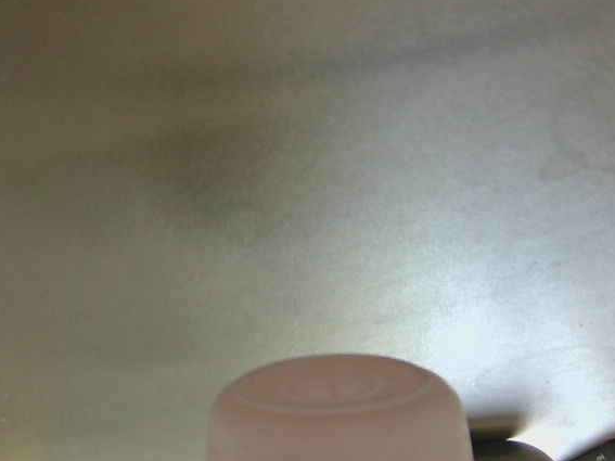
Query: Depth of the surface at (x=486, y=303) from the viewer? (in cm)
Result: roughly 18.0 centimeters
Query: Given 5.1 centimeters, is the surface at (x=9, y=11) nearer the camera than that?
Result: no
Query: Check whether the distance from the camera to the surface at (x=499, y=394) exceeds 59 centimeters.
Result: no
